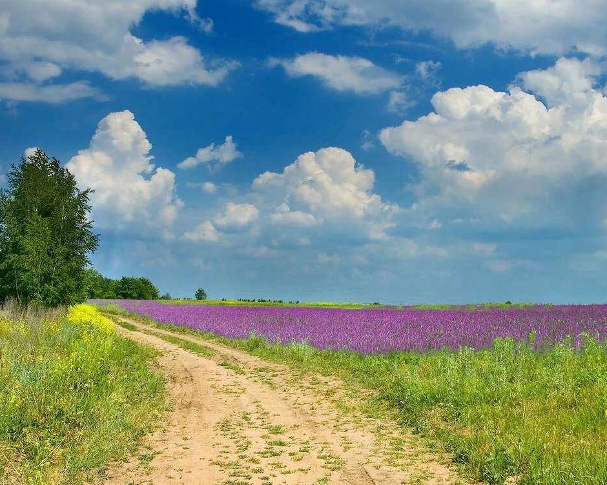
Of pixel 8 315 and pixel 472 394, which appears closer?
pixel 472 394

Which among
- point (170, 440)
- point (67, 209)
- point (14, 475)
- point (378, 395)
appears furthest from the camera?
point (67, 209)

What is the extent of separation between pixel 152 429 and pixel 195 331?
67.0ft

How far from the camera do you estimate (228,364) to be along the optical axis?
1801 centimetres

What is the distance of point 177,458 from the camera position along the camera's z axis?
8.74 m

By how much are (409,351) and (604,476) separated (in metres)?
11.1

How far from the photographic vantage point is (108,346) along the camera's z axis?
1682 centimetres

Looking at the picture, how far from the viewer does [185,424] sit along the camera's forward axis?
35.6 feet

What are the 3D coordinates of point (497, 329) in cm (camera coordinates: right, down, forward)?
(741, 334, 1980)

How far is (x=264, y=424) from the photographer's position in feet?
34.7

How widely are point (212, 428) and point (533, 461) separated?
6059 mm

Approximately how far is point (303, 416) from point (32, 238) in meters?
24.0

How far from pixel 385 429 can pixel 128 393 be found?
240 inches

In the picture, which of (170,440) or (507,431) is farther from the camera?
(170,440)

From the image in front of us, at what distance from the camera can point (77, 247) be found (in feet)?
108

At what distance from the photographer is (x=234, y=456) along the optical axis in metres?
8.67

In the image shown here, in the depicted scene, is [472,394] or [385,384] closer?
[472,394]

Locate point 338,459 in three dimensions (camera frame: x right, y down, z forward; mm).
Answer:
(549, 3327, 8153)

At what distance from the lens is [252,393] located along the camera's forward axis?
13.5 metres

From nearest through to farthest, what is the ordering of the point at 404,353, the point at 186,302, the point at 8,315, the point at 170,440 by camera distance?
the point at 170,440
the point at 404,353
the point at 8,315
the point at 186,302

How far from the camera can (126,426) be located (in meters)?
9.92

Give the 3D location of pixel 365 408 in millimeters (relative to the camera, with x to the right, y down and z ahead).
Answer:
(1320, 3525, 11217)

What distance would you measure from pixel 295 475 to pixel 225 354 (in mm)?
13454
